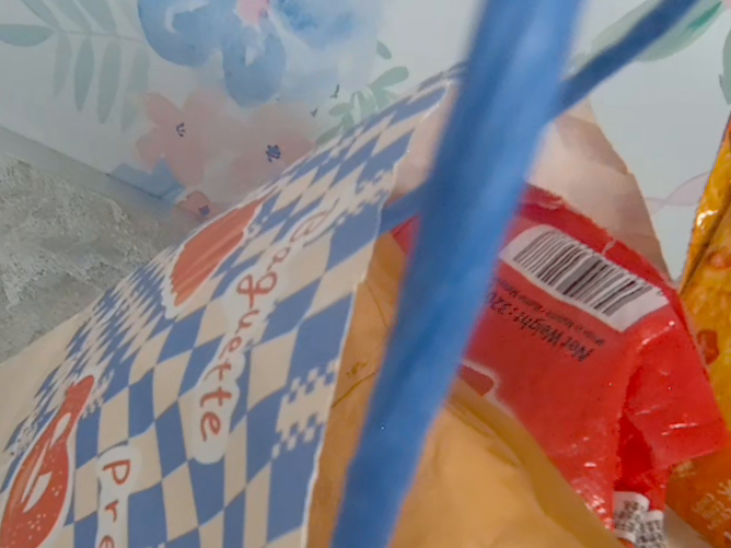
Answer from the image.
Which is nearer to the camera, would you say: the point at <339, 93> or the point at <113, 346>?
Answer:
the point at <113, 346>
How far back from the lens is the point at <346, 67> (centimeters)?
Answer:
51.0 centimeters
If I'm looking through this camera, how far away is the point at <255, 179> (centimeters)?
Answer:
56.0 centimeters
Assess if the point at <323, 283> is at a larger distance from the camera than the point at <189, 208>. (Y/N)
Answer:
N
